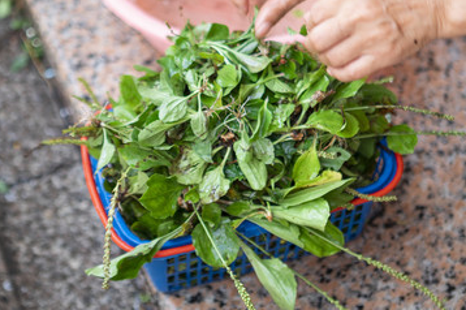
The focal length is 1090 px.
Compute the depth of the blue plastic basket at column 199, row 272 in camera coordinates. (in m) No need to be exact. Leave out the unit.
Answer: 1.13
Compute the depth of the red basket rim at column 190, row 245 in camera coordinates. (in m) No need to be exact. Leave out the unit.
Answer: 1.05
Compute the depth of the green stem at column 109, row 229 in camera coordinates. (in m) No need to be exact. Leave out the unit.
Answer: 0.99
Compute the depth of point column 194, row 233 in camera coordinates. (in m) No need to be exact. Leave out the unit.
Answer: 1.02
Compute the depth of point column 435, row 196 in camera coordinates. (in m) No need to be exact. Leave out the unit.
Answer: 1.26
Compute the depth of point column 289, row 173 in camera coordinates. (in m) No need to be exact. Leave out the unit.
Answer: 1.05
